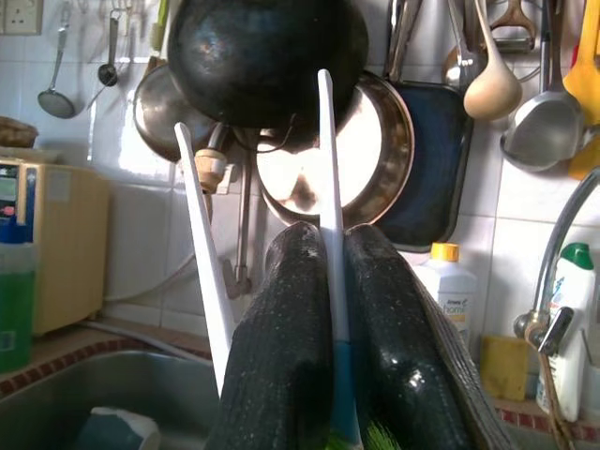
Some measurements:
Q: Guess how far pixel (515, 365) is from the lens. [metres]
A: Pixel (515, 365) sits about 0.557 metres away.
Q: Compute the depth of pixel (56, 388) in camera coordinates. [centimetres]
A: Roughly 53.9 centimetres.
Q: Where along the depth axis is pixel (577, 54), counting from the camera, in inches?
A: Maybe 20.8 inches.
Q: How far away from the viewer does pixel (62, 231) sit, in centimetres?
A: I'd estimate 60.8 centimetres.
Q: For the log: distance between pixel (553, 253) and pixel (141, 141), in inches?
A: Estimated: 28.7 inches.
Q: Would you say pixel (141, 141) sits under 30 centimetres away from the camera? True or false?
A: false
